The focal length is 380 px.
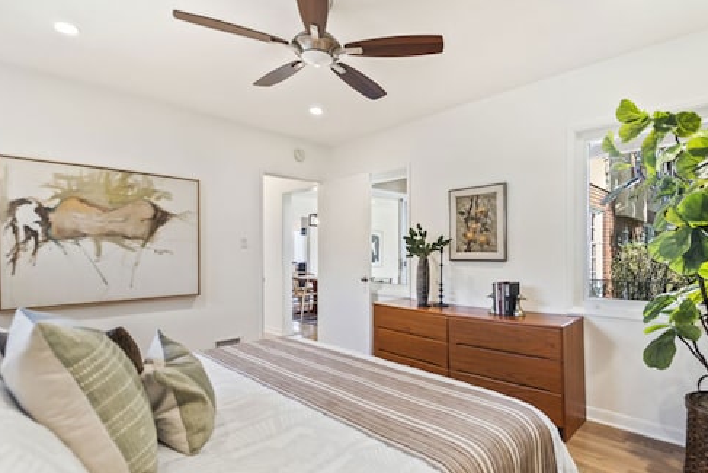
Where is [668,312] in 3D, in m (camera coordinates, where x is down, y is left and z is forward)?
(0.42, -1.73, 1.92)

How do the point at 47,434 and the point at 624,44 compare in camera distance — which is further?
the point at 624,44

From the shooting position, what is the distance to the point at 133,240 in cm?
334

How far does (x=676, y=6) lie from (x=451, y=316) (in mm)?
2330

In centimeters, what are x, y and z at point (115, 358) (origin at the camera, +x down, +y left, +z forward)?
(34, 65, 111)

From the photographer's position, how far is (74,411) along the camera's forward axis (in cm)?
94

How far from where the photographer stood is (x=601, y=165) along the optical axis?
2.77m

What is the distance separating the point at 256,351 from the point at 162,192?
6.21ft

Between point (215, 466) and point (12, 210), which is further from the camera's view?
point (12, 210)

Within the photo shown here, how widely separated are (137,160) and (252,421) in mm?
2815

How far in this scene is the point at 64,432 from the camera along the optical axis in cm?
92

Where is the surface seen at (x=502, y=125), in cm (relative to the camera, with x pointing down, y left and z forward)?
(-94, -128, 318)

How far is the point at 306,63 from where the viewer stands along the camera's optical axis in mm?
2222

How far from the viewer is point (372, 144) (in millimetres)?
4330

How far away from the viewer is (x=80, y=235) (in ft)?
10.2

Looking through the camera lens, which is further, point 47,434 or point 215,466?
point 215,466

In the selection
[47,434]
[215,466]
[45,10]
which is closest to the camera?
[47,434]

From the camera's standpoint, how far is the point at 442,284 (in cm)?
356

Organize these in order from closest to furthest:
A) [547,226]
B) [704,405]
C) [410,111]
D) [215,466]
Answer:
[215,466], [704,405], [547,226], [410,111]

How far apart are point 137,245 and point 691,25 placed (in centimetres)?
423

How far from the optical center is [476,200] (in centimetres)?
332

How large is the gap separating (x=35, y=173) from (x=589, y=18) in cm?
383

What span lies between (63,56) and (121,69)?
1.06 ft
